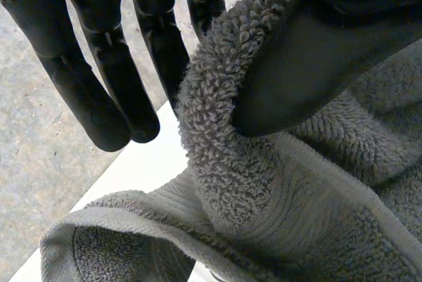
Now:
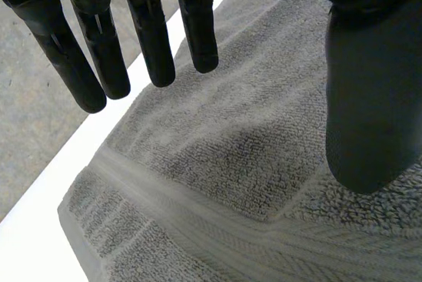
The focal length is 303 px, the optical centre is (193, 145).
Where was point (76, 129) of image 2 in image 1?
[81, 197]
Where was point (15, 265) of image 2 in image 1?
out of view
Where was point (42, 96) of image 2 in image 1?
[48, 165]
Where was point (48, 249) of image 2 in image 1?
out of view
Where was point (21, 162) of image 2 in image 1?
[22, 232]
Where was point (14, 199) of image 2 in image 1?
[11, 272]
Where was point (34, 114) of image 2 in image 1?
[39, 183]
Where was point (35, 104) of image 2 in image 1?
[41, 173]
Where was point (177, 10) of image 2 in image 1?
hidden
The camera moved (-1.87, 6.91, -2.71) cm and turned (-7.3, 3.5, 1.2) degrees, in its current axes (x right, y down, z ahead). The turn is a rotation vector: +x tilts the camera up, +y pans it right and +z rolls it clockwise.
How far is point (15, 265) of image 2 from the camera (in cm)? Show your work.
In image 1: out of view, so can't triangulate
Depth by eye ≈ 42.2 cm
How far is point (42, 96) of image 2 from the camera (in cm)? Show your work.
In image 1: (48, 165)
Lens distortion: small
Corrected for the turn = (48, 165) rotated by (7.3, -3.5, -1.2) degrees = (25, 130)
Shift in y = 130 - 96 = 34 px
Pixels from centre = 130 - 145 = -15 px
Depth = (focal length × move down - pixels from centre × move ahead) / shift = (303 × 6.91 - (-15) × (-2.71)) / 34 = (2093.73 - 40.65) / 34 = 2053.08 / 34 = 60.4 cm
